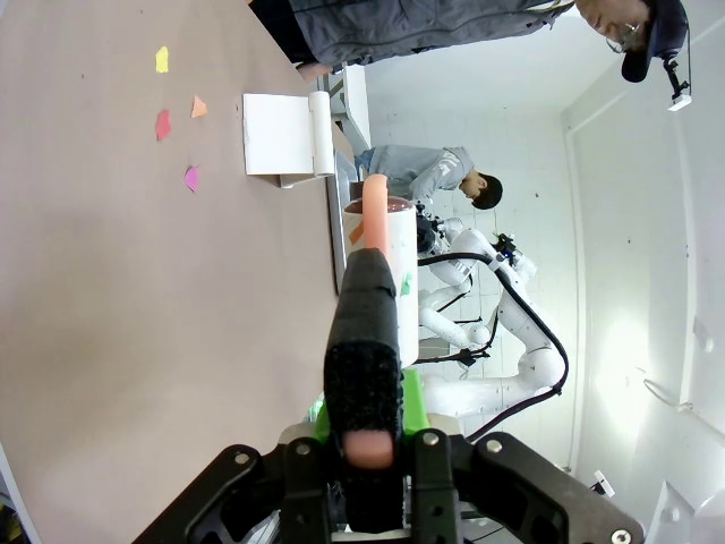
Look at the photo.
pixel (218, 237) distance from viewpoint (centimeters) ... 38
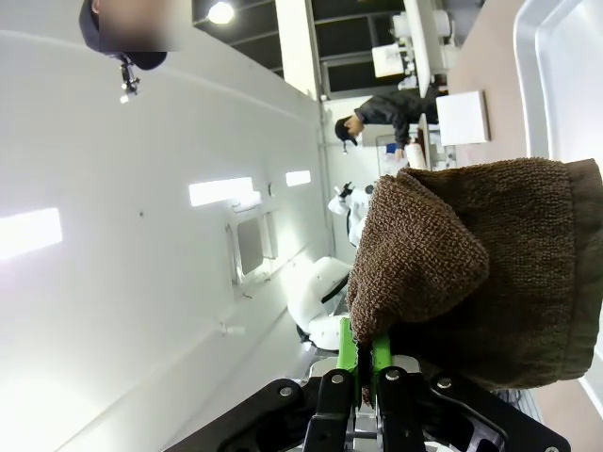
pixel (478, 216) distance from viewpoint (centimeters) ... 12
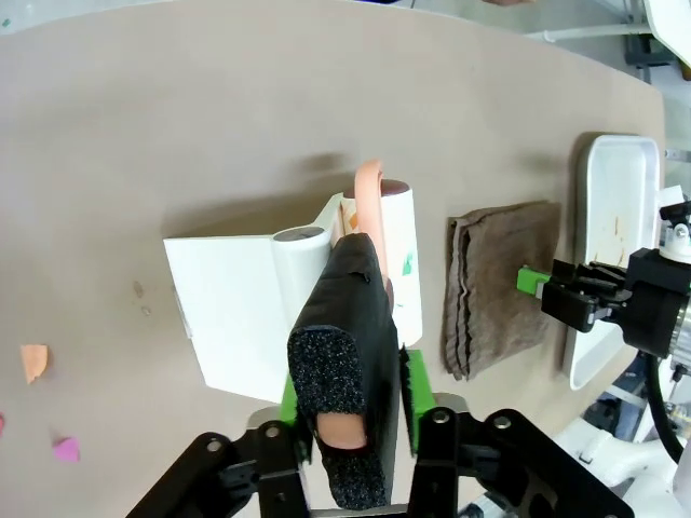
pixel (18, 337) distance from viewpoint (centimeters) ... 17
